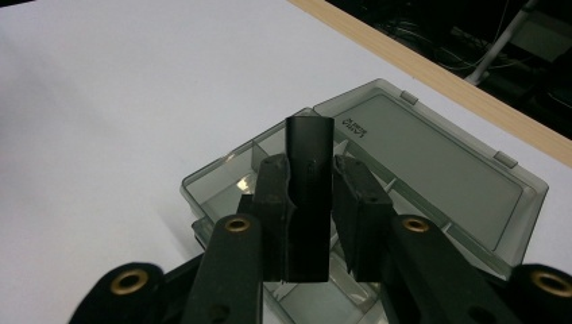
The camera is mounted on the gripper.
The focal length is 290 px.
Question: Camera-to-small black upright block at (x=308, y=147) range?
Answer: It's 9.0 cm away.

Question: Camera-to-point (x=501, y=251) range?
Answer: It's 23.3 cm away.

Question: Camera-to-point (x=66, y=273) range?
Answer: It's 19.6 cm away.

